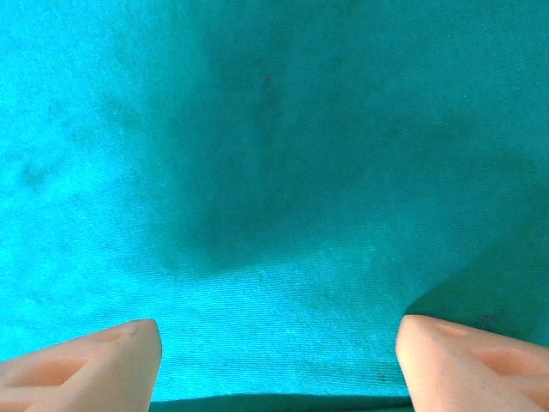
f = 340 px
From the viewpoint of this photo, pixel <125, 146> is 11 centimeters away.
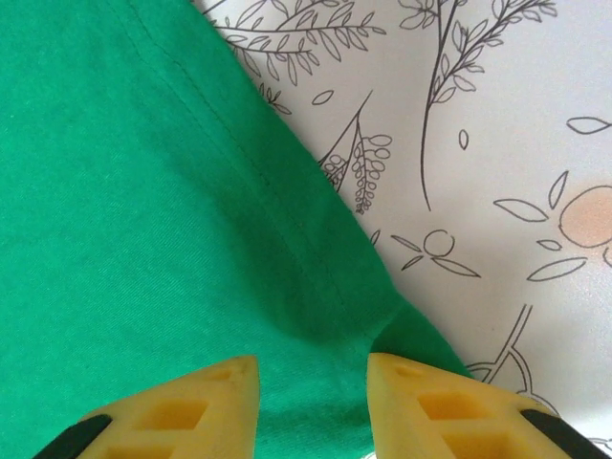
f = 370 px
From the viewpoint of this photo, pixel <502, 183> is 8 centimeters away.
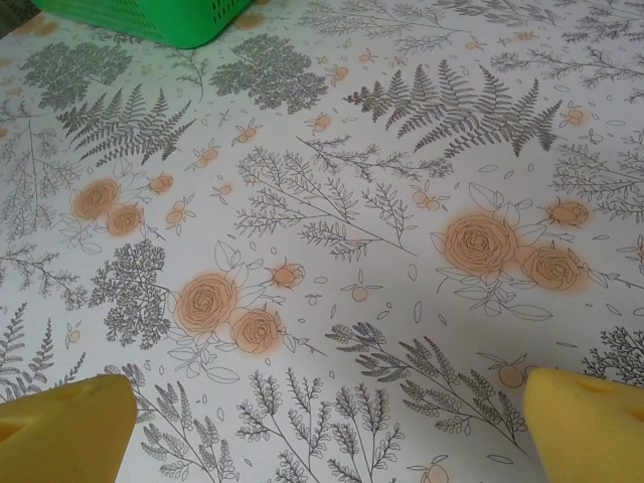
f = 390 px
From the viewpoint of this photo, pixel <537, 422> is 9 centimeters away.
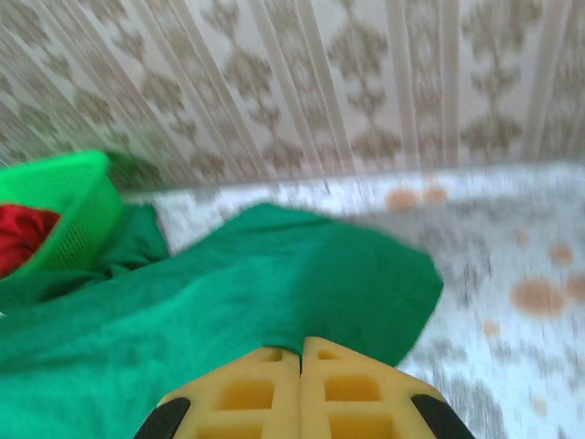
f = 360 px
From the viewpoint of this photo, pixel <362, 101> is 44 centimeters away.
